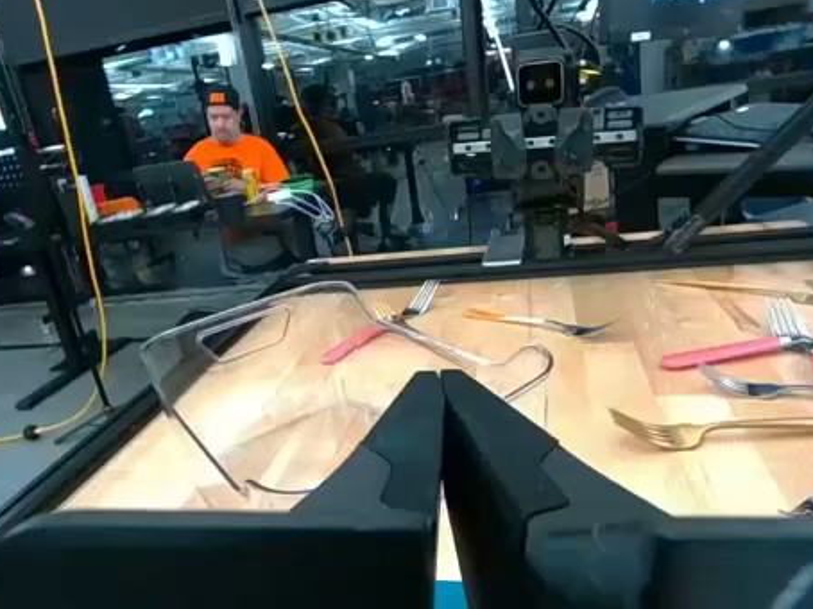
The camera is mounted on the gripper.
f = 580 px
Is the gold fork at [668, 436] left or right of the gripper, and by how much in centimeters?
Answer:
Best guess: 18.2 centimetres to the right.
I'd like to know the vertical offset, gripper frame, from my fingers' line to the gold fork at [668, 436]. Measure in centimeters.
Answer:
You need 16.8 centimetres down.
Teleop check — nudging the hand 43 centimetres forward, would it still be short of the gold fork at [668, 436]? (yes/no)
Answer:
No.
